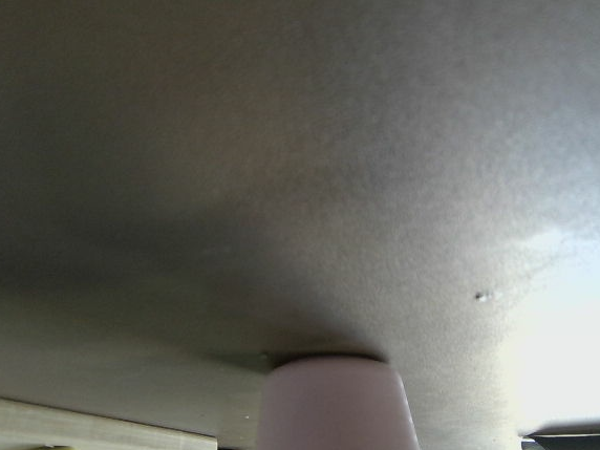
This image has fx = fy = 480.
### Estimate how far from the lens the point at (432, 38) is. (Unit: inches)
Around 2.5 in

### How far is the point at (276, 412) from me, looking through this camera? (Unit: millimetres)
Around 176 mm

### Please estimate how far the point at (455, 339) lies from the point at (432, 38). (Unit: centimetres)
Around 13.5 cm

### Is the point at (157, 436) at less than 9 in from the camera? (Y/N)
N

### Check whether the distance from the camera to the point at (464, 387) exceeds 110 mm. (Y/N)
Y

